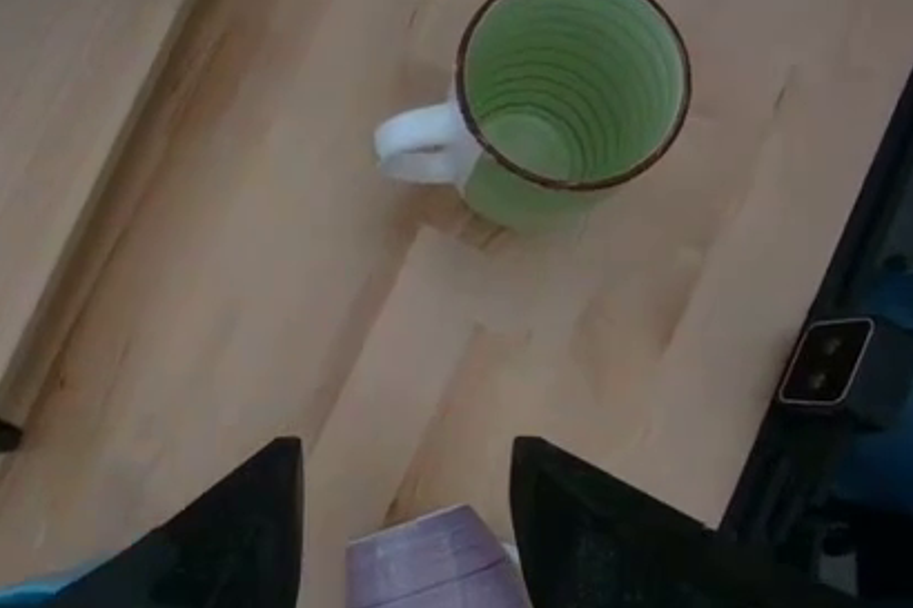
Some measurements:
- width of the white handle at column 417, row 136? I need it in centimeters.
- 3.1 cm
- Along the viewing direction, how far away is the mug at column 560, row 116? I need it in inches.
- 13.8 in
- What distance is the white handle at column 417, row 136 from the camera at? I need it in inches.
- 11.3 in
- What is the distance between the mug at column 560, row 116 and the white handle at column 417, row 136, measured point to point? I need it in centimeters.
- 10.3 cm
